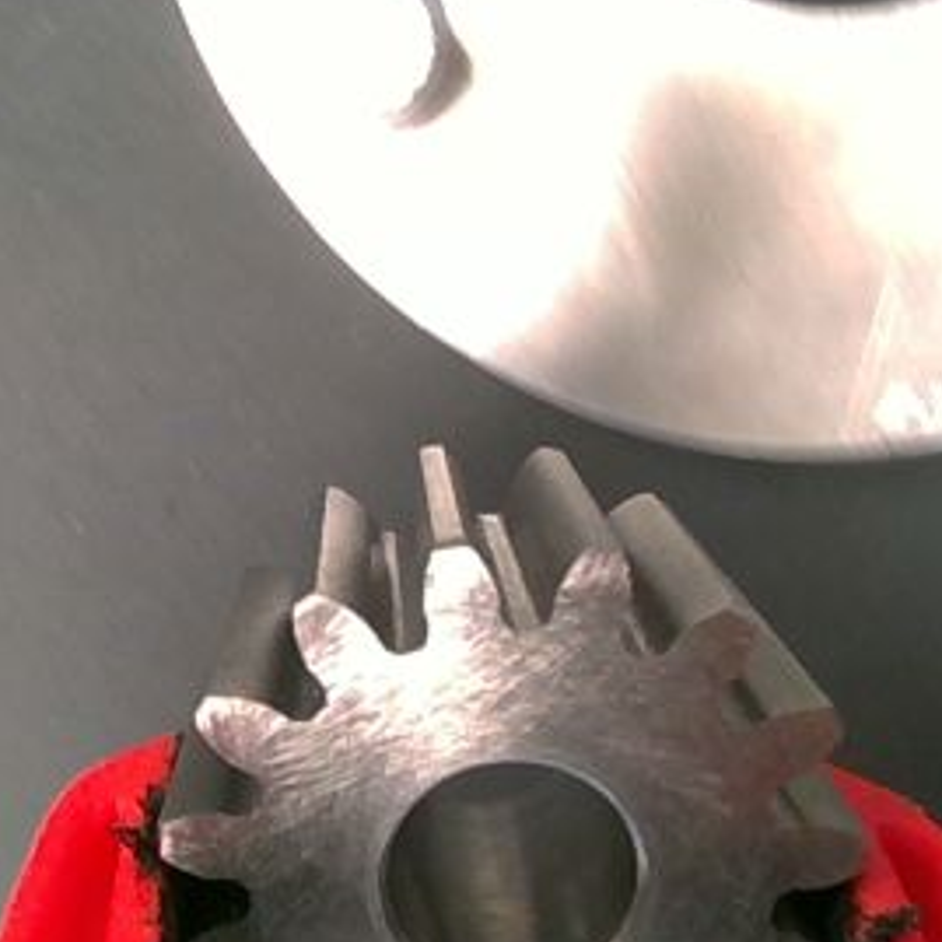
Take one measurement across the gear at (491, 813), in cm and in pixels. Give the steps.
Physical span ~ 3.8 cm
Opposite edges: (205, 699), (803, 938)
Span in the image = sqrt((803 - 205)**2 + (938 - 699)**2) = 644 px
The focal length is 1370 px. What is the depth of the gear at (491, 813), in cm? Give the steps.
Depth = focal length * physical span / span in the image = 1370 * 3.8 / 644 = 8.1 cm
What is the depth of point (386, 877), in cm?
8.1
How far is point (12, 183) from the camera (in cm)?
15.0
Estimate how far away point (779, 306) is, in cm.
13.8
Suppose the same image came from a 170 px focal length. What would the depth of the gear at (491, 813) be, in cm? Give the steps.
Depth = focal length * physical span / span in the image = 170 * 3.8 / 644 = 1.0 cm
